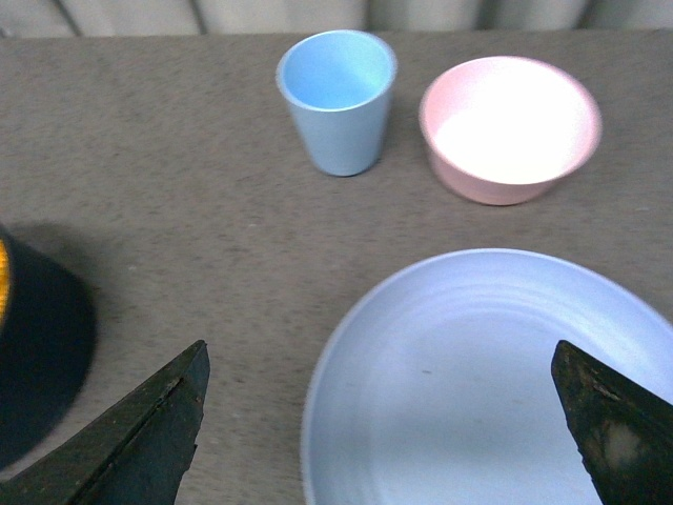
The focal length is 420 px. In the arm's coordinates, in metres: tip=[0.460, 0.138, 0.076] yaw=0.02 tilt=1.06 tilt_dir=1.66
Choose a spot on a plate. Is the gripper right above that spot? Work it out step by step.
Plate: pixel (433, 407)
Spot straight below the gripper: (385, 440)
Gap right in the image ≈ 0.029 m
Gap up in the image ≈ 0.018 m
Image right, in the arm's axes = (cos(yaw), sin(yaw)) = (cos(0.02), sin(0.02)) = (1.000, 0.020)
Image up, in the arm's axes = (-sin(yaw), cos(yaw)) = (-0.020, 1.000)
Move = gap right × image right + gap up × image up = 0.029 × (1.000, 0.020) + 0.018 × (-0.020, 1.000) = (0.029, 0.019) m
New position = tip + move = (0.460, 0.138) + (0.029, 0.019) = (0.489, 0.157) m
Length of the move = √(0.029² + 0.019²) = 0.035 m
Lined up (within 0.02 m)? 0.035 ≥ 0.02, so no
